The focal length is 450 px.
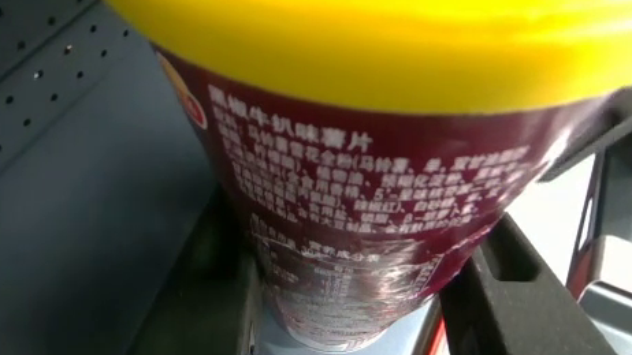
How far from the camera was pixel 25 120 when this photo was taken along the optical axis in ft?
0.984

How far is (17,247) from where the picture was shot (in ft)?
0.878

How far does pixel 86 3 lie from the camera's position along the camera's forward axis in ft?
0.981

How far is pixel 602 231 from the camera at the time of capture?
0.450m

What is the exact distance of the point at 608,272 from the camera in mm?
425

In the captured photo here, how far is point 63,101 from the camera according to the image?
0.315m

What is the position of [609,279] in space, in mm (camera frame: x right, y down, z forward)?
(273, 95, 422)

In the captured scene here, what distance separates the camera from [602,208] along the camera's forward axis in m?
0.463

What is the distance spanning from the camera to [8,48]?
26.3 cm

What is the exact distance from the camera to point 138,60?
0.333m

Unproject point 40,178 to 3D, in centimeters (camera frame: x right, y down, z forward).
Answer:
(-18.1, 0.0, 28.8)

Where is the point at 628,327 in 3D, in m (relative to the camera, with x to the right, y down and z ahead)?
(0.290, 0.139, 0.421)
